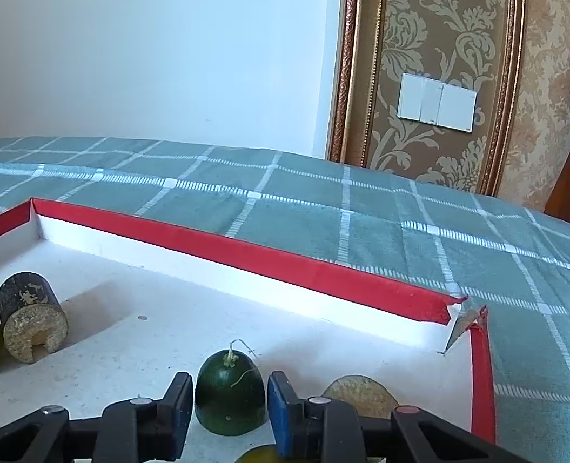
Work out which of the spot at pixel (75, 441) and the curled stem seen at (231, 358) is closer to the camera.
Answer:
the spot at pixel (75, 441)
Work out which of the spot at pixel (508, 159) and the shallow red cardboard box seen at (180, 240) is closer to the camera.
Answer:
the shallow red cardboard box seen at (180, 240)
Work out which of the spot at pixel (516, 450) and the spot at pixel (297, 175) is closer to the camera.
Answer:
the spot at pixel (516, 450)
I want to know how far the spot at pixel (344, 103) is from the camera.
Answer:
about 704 millimeters
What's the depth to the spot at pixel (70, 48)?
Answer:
about 676 millimeters
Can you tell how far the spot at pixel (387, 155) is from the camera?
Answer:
about 766 millimeters
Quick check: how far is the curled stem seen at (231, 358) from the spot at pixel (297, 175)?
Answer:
about 355 millimeters
